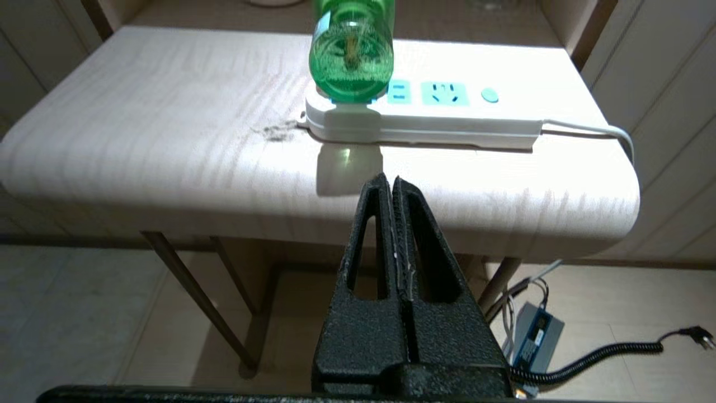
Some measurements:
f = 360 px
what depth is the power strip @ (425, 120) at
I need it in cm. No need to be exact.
Around 26 cm.
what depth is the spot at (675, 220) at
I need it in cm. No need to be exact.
Around 107 cm.
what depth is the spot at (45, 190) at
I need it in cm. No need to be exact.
Around 29 cm.
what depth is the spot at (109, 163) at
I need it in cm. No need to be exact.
Around 28 cm.
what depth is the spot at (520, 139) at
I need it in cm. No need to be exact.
Around 27 cm.
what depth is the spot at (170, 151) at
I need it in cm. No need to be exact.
Around 28 cm.
